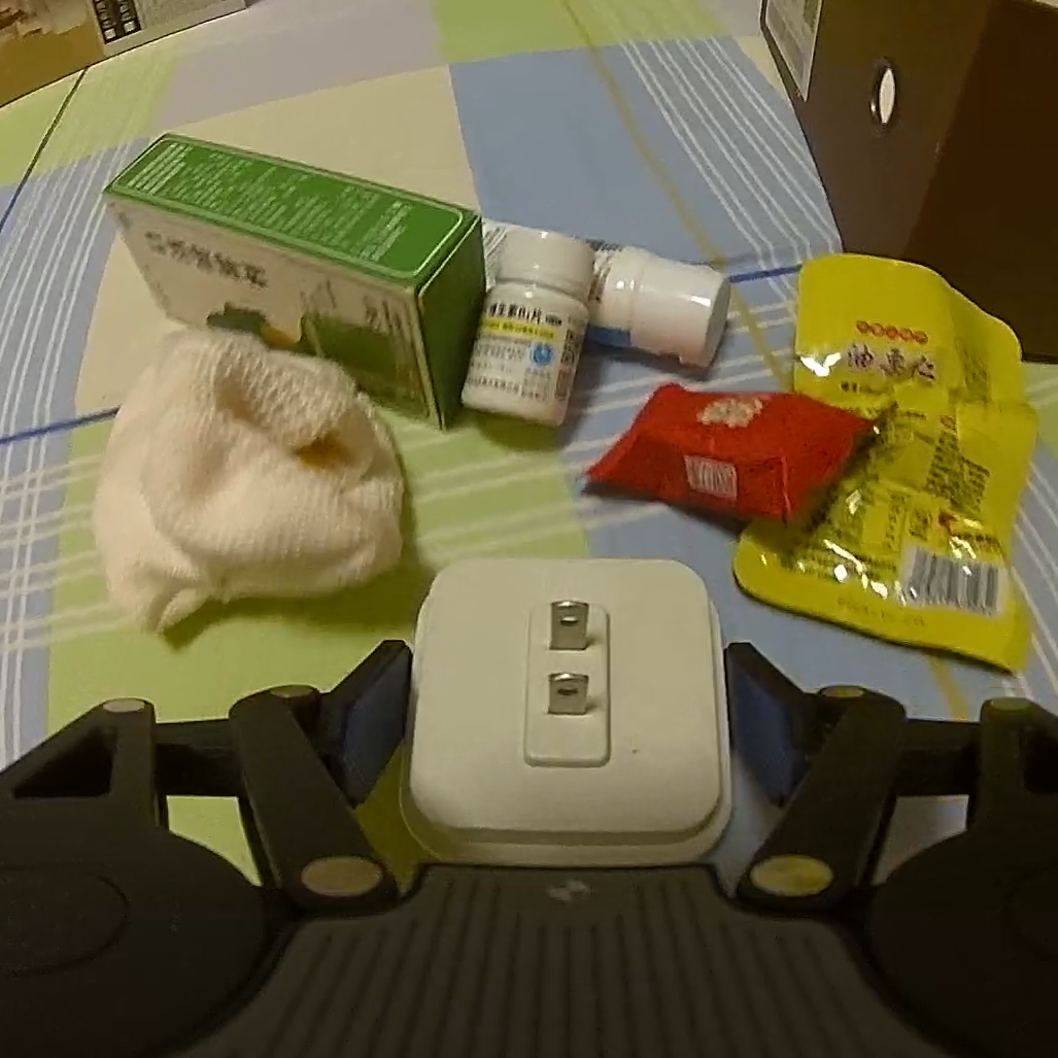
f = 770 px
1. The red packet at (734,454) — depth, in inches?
About 6.7 inches.
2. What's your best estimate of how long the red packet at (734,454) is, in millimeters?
Estimated 55 millimeters.
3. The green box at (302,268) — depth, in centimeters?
Roughly 17.3 centimeters.
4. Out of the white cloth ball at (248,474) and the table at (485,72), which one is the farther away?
My answer is the table.
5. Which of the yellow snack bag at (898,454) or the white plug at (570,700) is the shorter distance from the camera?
The white plug is closer to the camera.
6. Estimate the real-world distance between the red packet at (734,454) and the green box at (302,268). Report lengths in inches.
My estimate is 4.4 inches.
